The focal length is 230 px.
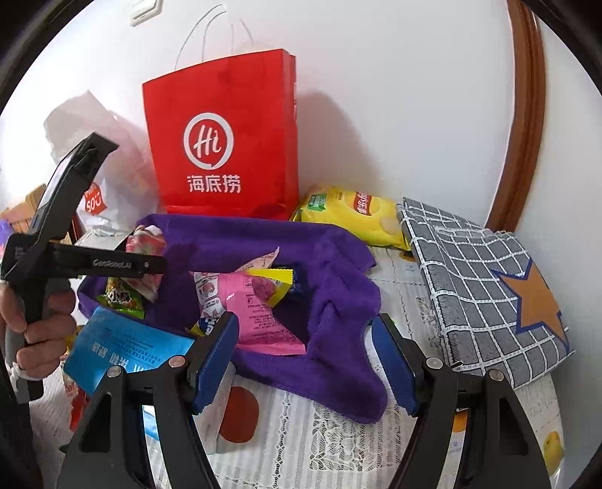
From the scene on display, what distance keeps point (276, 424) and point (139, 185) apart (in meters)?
0.418

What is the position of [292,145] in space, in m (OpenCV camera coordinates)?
(-0.020, -0.157, 0.303)

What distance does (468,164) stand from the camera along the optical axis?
35.7 cm

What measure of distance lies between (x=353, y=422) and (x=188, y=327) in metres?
0.188

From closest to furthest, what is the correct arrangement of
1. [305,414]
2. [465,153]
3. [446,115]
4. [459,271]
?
[305,414] → [459,271] → [446,115] → [465,153]

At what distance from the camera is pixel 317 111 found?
34.4 centimetres

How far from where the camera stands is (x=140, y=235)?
240 millimetres

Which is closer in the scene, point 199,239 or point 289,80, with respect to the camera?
point 289,80

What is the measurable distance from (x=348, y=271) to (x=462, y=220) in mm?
323

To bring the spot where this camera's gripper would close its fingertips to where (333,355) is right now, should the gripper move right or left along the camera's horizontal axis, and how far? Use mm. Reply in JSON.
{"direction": "right", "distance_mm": 20}

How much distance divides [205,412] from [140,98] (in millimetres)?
567

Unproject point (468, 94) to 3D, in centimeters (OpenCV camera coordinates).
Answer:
(30.7, -30.4, 27.3)

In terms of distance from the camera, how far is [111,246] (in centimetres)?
32.8

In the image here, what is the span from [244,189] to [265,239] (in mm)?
79

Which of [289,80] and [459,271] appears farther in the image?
[459,271]

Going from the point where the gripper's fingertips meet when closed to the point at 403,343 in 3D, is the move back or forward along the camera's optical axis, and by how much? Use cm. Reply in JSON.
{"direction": "back", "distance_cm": 4.5}

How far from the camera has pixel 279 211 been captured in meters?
0.324

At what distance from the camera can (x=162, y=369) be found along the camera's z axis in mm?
63

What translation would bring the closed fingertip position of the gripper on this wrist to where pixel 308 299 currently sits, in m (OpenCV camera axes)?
(0.001, 0.011, 0.119)

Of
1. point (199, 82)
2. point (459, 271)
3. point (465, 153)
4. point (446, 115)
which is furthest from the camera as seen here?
point (465, 153)

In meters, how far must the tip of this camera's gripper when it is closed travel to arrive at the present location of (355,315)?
0.091

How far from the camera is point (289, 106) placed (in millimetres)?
252

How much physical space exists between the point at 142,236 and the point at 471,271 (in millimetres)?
453

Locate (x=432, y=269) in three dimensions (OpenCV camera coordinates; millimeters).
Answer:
(144, 16, 236)

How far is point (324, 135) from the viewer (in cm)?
36.8

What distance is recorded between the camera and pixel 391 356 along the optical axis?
87 mm

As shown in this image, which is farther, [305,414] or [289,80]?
[289,80]
